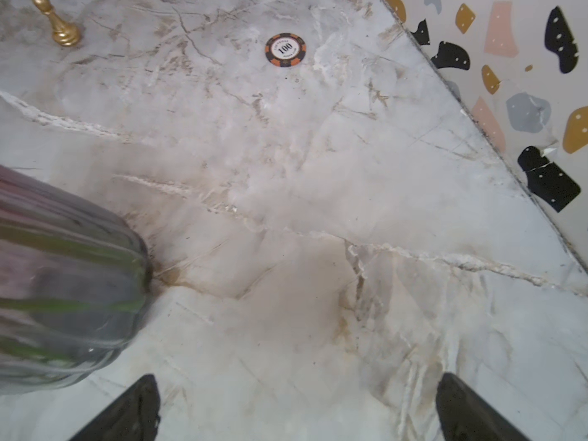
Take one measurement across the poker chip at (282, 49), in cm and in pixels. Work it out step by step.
Physical size ≈ 3.9 cm
Edges: (265, 49), (305, 49)
Size in the image = 305 - 265 = 40 px
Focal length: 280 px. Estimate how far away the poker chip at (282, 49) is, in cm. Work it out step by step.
Depth = focal length * physical size / size in the image = 280 * 3.9 / 40 = 27.3 cm
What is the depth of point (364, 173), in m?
0.226
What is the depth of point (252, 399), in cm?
17.4
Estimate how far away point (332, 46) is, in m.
0.274
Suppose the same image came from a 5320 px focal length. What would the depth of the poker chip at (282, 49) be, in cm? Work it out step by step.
Depth = focal length * physical size / size in the image = 5320 * 3.9 / 40 = 518.7 cm
